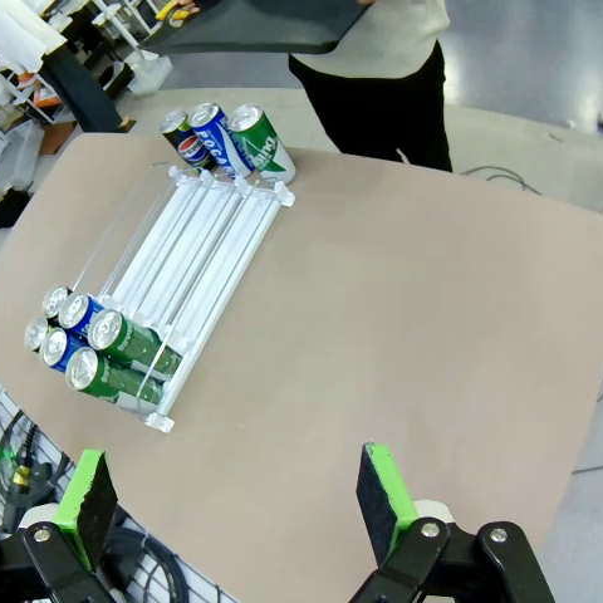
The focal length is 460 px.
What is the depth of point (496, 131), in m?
1.538
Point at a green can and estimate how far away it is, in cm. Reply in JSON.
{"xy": [117, 338], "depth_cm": 50.5}
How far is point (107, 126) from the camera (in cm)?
249.8
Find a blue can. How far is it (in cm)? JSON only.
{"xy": [76, 314], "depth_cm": 54.8}
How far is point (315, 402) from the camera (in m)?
0.518
